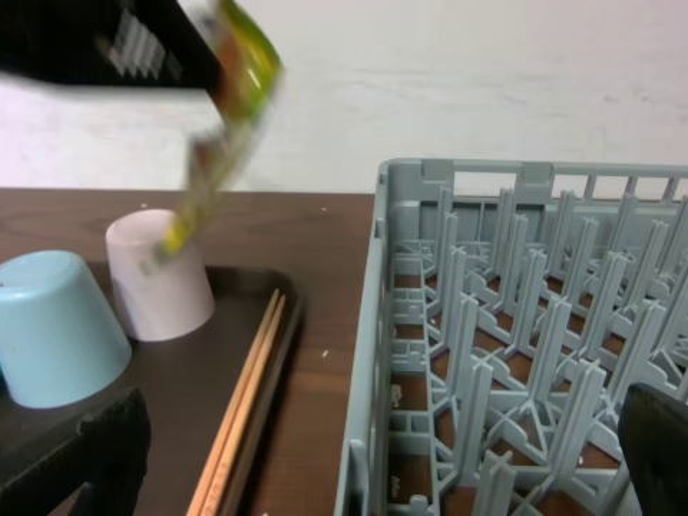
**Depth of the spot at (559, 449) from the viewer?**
roughly 22.8 cm

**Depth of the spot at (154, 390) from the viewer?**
roughly 32.9 cm

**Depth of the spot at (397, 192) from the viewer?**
roughly 44.9 cm

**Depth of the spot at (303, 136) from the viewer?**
roughly 59.2 cm

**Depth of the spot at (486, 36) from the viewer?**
roughly 51.2 cm

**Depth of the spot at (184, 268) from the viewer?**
roughly 36.5 cm

